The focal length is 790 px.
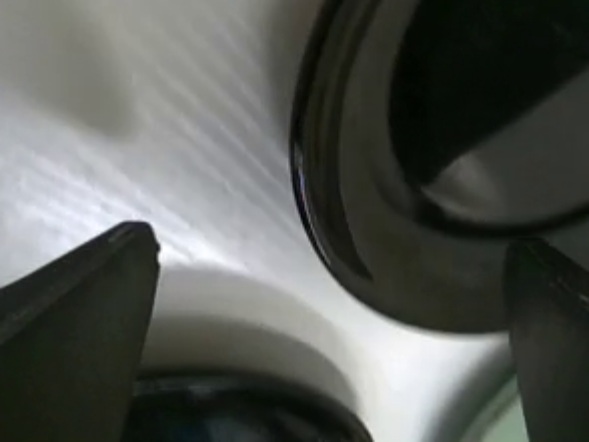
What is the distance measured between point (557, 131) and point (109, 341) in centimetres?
11.8

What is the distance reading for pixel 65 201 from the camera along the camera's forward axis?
0.163m

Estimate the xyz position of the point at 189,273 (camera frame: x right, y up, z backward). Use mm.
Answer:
(-24, -12, -186)

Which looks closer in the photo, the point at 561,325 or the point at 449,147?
the point at 561,325

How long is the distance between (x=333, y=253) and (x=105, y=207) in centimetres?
4.9

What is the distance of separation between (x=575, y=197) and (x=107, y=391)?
13.2cm

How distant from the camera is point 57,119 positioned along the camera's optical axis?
151mm

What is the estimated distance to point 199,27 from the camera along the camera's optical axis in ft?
0.484

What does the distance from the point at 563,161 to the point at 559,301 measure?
0.098 m

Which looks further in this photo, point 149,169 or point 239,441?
point 239,441

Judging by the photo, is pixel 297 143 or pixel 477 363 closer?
pixel 297 143

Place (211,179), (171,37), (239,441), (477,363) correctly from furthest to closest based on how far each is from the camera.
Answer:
(477,363) → (239,441) → (211,179) → (171,37)

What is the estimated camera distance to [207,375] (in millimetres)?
186

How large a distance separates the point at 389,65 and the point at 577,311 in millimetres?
75

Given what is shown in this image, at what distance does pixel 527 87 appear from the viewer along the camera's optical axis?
0.578ft

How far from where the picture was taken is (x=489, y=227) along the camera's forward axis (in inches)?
7.81

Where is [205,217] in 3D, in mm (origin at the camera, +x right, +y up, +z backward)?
(-19, 1, -177)

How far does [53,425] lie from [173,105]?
0.071m

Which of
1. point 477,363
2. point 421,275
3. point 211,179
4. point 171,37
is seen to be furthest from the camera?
point 477,363

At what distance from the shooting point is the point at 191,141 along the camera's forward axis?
0.163 m

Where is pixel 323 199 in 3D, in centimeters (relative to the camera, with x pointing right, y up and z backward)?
(0.6, 0.5, -16.5)

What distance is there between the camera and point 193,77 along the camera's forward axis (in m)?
0.154

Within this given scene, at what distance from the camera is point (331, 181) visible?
16.4 cm
